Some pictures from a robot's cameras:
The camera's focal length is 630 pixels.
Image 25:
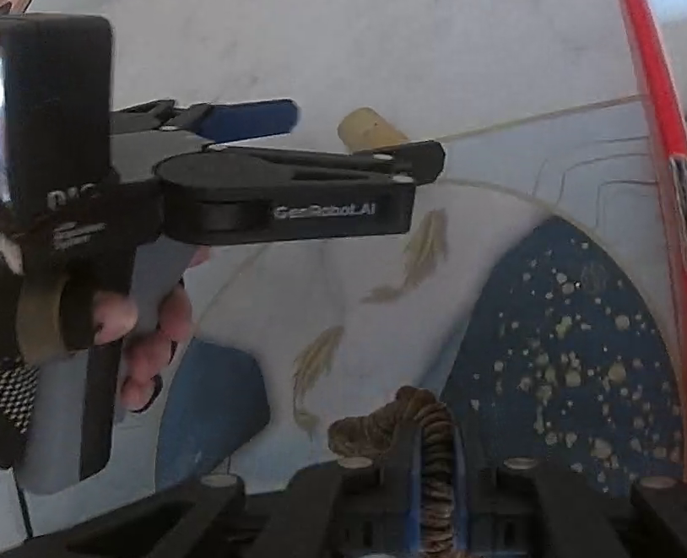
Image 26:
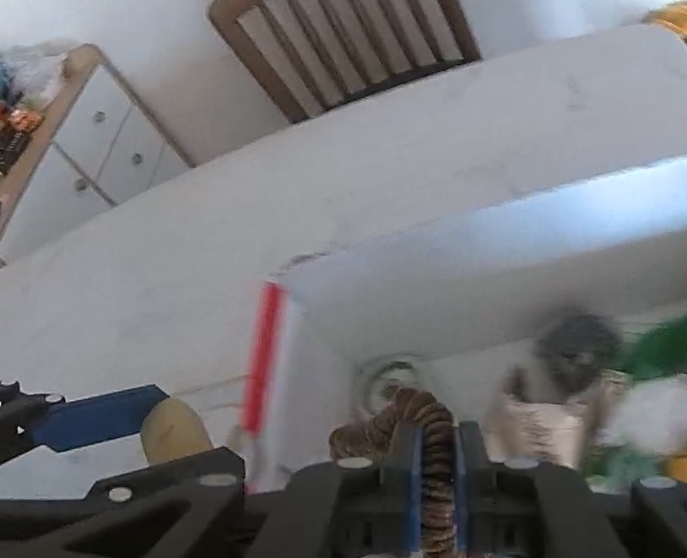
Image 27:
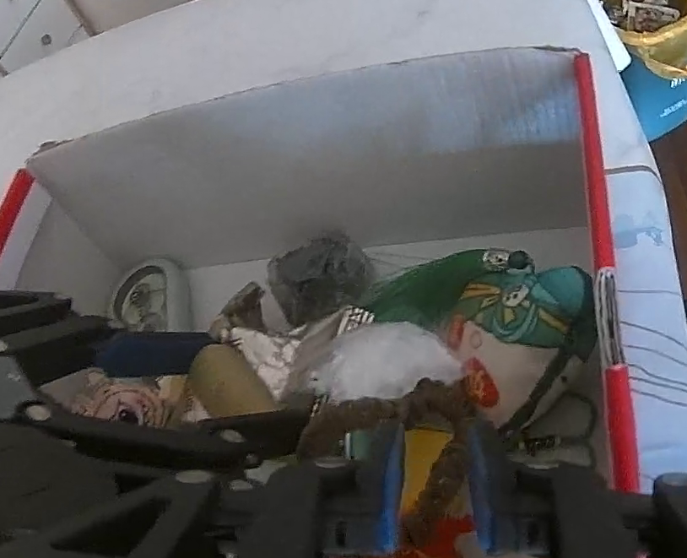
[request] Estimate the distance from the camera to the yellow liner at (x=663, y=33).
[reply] 95.9cm
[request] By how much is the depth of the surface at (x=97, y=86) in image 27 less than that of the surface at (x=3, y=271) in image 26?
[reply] 35.3cm
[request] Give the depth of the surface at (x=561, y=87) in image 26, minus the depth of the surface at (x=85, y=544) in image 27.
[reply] 41.9cm
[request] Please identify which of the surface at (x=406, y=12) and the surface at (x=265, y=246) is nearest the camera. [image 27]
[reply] the surface at (x=265, y=246)
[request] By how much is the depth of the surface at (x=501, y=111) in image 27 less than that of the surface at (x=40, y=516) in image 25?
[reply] 10.0cm
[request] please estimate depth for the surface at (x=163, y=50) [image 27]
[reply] 53.2cm
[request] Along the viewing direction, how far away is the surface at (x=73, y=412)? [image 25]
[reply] 22.4cm
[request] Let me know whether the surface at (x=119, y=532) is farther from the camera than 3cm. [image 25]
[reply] yes
